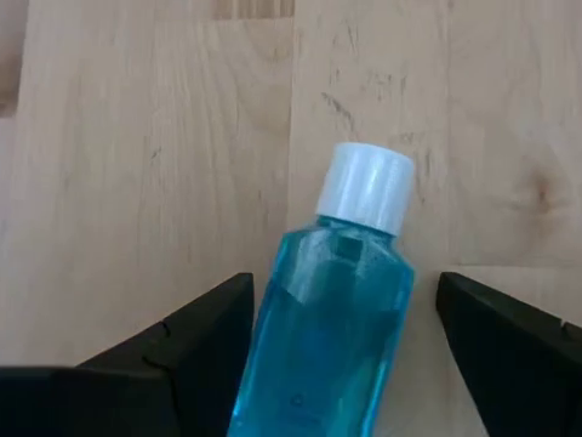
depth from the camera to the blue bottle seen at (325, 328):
92 millimeters
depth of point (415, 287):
111 millimeters
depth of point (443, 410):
107 millimeters
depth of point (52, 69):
136 millimeters
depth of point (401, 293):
96 millimeters
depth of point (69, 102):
134 millimeters
